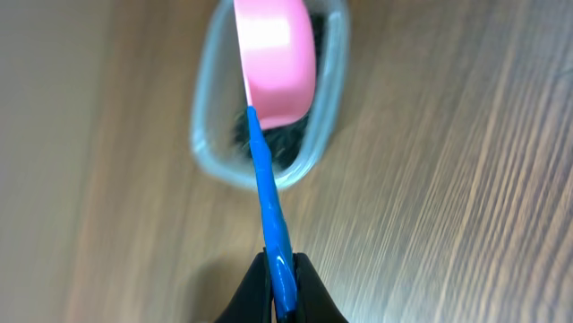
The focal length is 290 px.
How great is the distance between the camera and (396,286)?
234mm

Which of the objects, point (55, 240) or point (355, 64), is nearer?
point (355, 64)

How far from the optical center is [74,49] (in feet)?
1.35

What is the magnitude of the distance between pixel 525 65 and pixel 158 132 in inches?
15.02

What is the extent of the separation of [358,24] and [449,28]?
2.93 inches

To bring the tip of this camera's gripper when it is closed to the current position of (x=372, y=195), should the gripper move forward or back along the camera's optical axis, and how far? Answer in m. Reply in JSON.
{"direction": "forward", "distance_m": 0.152}

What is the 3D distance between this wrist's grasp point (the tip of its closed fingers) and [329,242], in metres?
0.18

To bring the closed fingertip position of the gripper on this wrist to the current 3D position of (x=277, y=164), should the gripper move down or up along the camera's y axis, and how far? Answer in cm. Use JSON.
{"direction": "up", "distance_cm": 3.2}

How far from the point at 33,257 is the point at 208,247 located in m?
0.29

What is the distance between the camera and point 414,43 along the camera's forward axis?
238 millimetres

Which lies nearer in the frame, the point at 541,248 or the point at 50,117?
the point at 541,248

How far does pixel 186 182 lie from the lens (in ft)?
1.16

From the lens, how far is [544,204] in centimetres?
19.3

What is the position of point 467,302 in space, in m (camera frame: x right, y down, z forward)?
(0.135, 0.104, 0.211)

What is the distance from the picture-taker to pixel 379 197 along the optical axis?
0.24 m

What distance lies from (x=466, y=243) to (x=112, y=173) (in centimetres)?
44.6

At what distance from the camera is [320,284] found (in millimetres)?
70

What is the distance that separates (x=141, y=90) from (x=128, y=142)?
3.01 inches

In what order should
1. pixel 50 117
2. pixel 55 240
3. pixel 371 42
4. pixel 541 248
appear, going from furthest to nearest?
1. pixel 55 240
2. pixel 50 117
3. pixel 371 42
4. pixel 541 248

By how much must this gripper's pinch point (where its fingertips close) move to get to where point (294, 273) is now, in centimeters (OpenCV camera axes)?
(0.3, -0.5, -1.8)

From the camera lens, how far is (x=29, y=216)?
15.96 inches

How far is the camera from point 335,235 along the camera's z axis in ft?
0.86

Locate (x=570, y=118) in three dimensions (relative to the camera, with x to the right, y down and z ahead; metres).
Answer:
(0.189, -0.028, 0.189)

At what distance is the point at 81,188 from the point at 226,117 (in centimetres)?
33.6

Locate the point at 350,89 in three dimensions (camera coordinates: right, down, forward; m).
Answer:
(0.060, -0.065, 0.262)

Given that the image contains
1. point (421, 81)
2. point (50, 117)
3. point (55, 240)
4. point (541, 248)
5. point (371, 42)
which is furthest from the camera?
point (55, 240)
